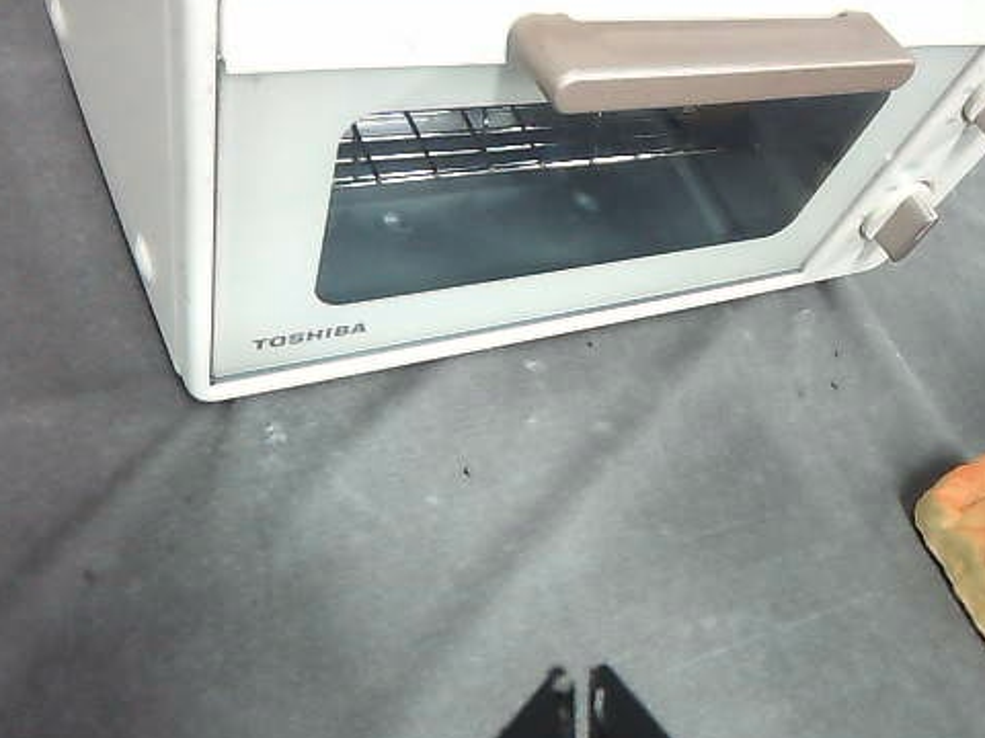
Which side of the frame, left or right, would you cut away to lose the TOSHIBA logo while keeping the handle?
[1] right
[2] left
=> 2
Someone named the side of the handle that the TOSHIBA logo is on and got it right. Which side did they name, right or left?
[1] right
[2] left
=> 2
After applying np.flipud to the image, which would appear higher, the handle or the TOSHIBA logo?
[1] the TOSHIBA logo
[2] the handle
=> 1
